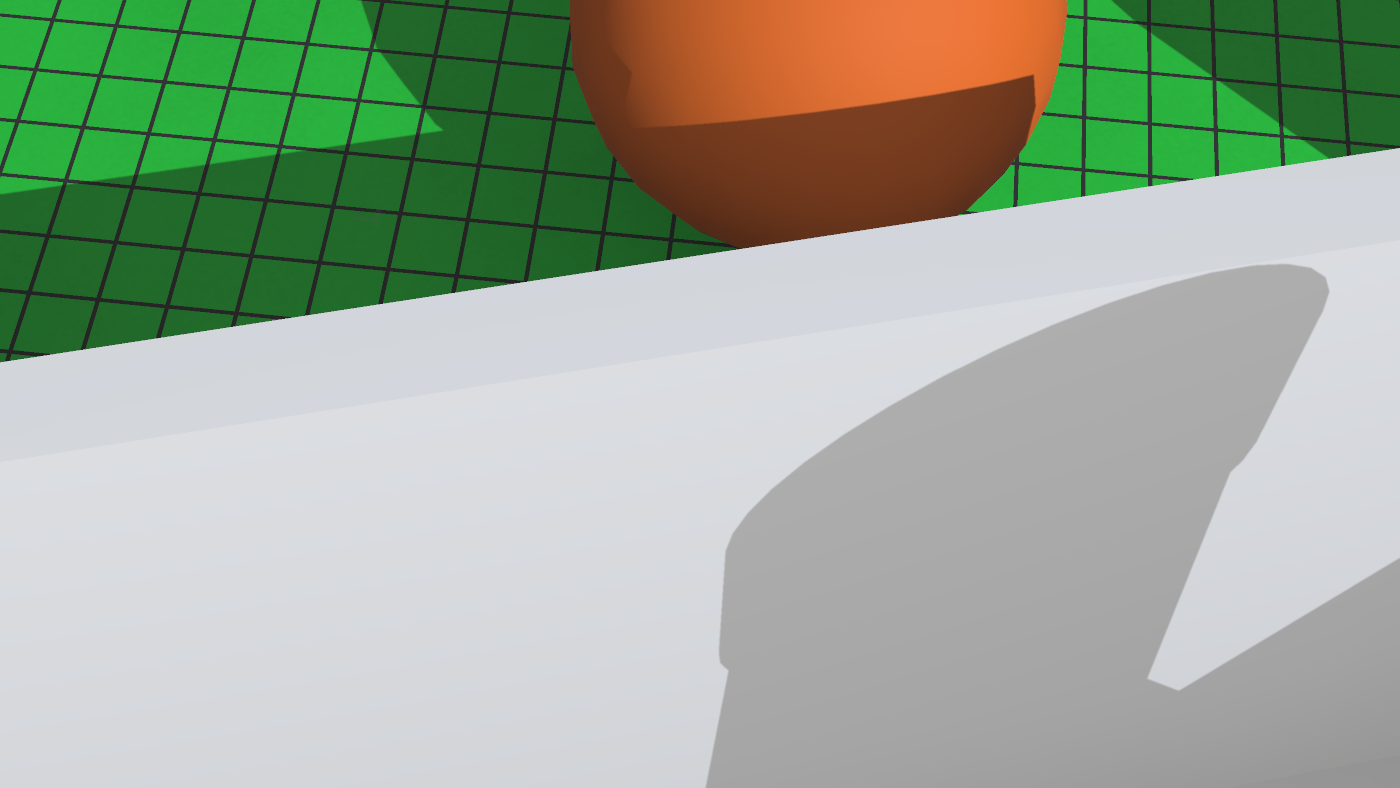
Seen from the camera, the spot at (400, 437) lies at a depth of 140 millimeters.
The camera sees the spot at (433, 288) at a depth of 284 millimeters.
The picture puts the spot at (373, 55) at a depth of 304 millimeters.
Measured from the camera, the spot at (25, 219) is 288 millimeters away.
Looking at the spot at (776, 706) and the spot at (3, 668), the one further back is the spot at (776, 706).
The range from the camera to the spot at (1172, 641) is 201 millimeters.
